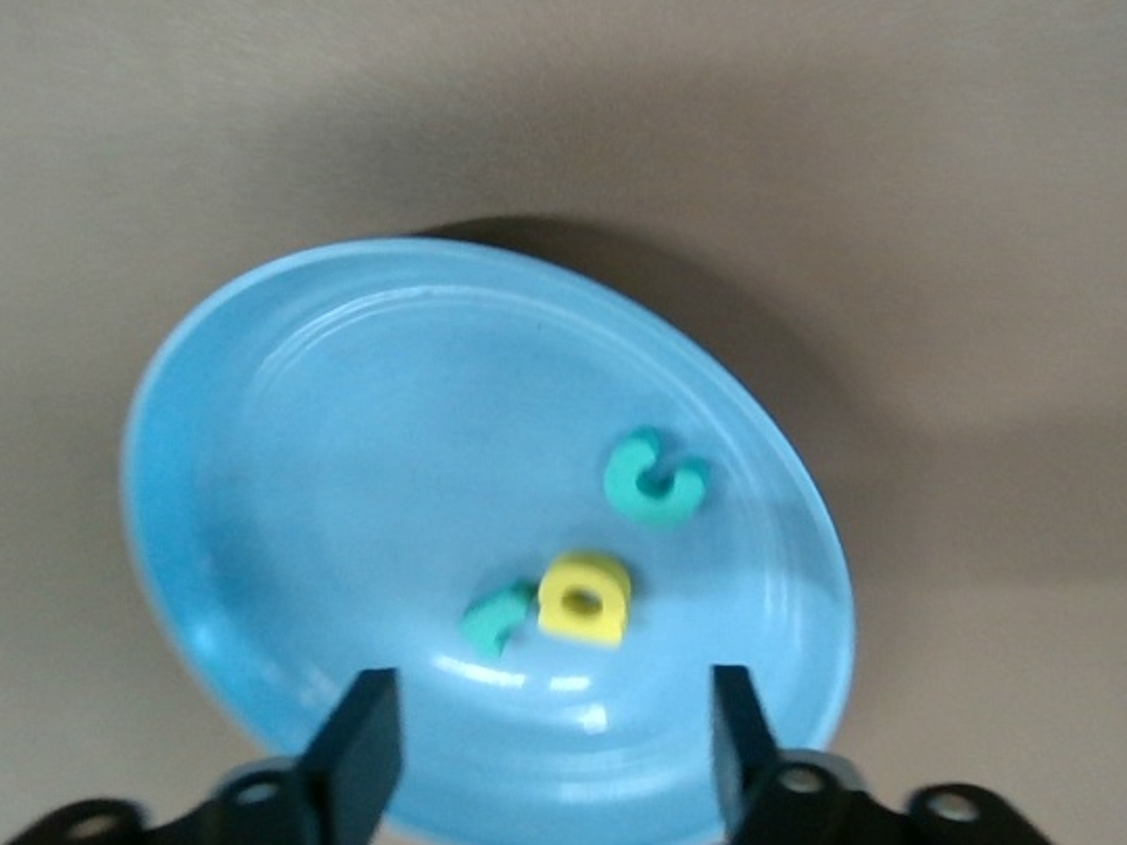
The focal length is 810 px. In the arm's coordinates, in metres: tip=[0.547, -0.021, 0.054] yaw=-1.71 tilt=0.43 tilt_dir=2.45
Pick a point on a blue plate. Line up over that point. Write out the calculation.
Blue plate: at (376, 430)
Where the gripper would land: (619, 539)
Error right in the picture: about -0.066 m
Error up in the picture: about 0.026 m
Picture right, in the arm's axes = (cos(yaw), sin(yaw)) = (cos(-1.71), sin(-1.71)) = (-0.139, -0.990)
Picture up, in the arm's axes = (-sin(yaw), cos(yaw)) = (0.990, -0.139)
Move = error right * picture right + error up * picture up = -0.066 * (-0.139, -0.990) + 0.026 * (0.990, -0.139) = (0.035, 0.062) m
Goal = tip + move = (0.547, -0.021) + (0.035, 0.062) = (0.582, 0.041) m
Distance to move = sqrt(0.035^2 + 0.062^2) = 0.071 m
Lined up already (within 0.02 m)? 0.071 >= 0.02, so no
